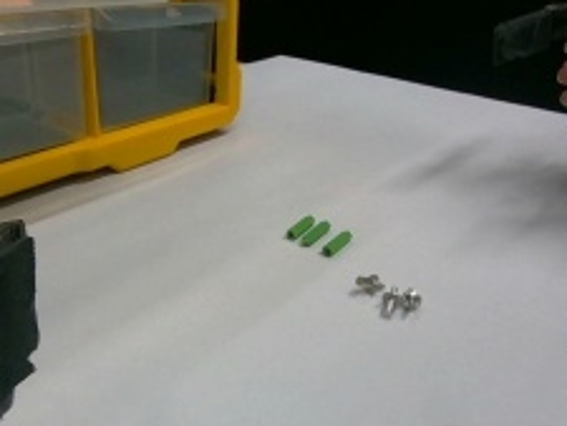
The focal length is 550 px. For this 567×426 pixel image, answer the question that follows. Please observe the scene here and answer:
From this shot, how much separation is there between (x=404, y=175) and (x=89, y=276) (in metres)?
0.24

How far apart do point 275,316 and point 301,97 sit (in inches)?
14.48

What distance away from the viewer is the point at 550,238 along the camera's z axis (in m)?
0.34

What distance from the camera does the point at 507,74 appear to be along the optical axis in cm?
62.2

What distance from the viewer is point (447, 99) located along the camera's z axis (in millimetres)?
606

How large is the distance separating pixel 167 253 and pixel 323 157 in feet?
0.59

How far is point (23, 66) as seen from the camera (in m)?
0.30

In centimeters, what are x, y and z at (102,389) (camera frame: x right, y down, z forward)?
(-6.7, 6.5, 19.5)

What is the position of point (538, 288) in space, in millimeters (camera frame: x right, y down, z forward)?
(130, 39, 287)

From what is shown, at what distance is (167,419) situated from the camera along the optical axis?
0.613 ft

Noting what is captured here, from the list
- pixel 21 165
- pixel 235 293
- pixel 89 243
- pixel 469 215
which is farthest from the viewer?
pixel 469 215

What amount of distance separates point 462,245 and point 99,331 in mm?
206

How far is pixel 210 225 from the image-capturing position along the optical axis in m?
0.31

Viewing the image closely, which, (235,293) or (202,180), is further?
(202,180)

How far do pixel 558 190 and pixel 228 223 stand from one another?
0.811ft

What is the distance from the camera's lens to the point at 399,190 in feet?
1.25

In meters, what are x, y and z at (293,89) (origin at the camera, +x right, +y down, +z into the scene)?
(0.010, -0.134, 0.597)

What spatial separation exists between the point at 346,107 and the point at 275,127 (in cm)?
10.4

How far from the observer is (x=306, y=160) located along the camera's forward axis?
1.373 ft

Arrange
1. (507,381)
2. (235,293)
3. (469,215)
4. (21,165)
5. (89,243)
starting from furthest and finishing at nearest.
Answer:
1. (469,215)
2. (21,165)
3. (89,243)
4. (235,293)
5. (507,381)

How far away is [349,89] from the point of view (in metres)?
0.61

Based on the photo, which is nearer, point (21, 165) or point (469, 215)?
point (21, 165)

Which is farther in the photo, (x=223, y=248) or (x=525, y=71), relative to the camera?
(x=525, y=71)
